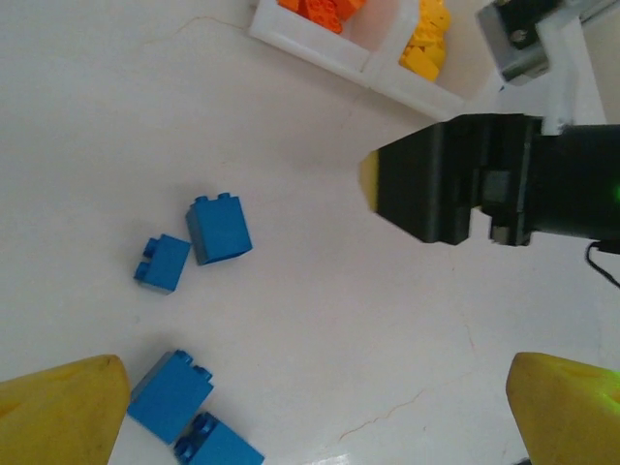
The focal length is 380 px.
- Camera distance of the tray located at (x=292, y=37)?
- About 0.313 metres from the camera.
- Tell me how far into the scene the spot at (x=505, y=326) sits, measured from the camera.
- It's roughly 0.410 metres from the lens.
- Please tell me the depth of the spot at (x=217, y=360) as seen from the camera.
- 0.260 metres or so.
